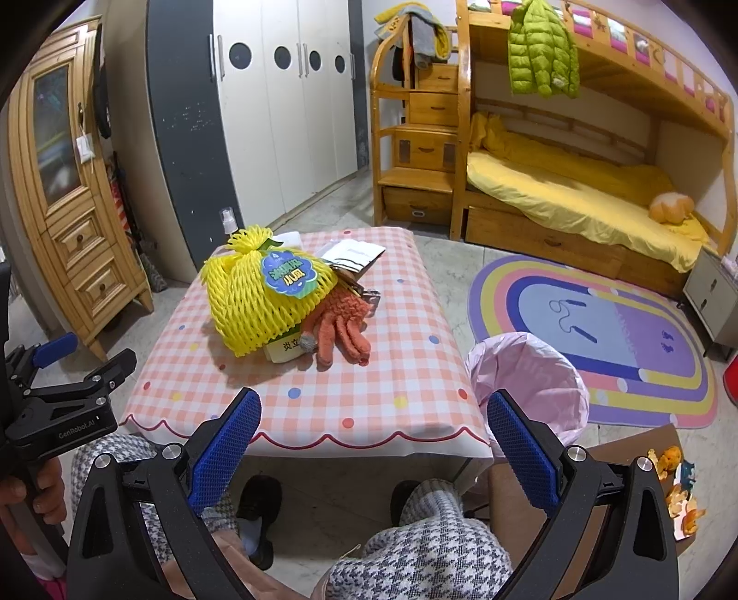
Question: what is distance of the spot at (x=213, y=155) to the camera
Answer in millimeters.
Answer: It's roughly 1026 mm from the lens.

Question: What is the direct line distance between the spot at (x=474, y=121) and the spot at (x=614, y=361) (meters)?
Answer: That's roughly 1.765 m.

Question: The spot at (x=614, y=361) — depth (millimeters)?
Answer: About 773 mm.

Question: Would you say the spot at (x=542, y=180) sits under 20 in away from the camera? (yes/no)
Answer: No.

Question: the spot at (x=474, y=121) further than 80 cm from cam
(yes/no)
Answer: Yes.

